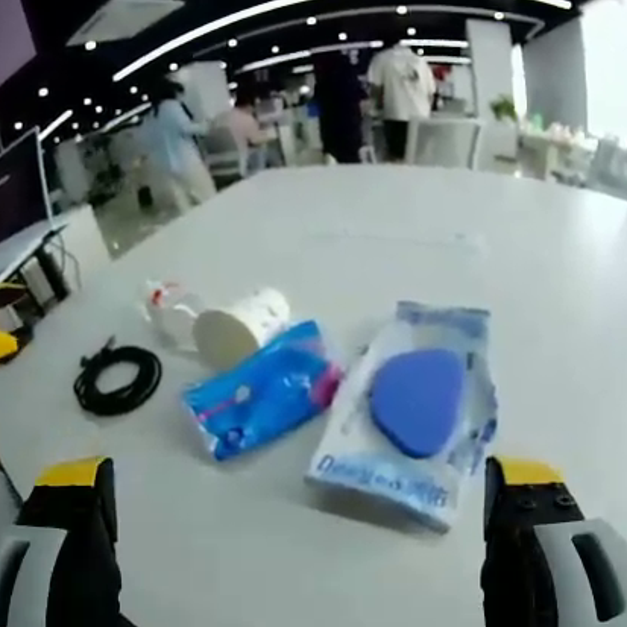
(1) To shift a zoomed-in viewing window from the paper cup over to the wipes pack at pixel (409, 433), would the window move left or right?
(A) right (B) left
Solution: (A)
(2) For an arm entering from the left edge of the camera's view, which of the wipes pack or the paper cup is first in line?
(A) the paper cup (B) the wipes pack
Solution: (A)
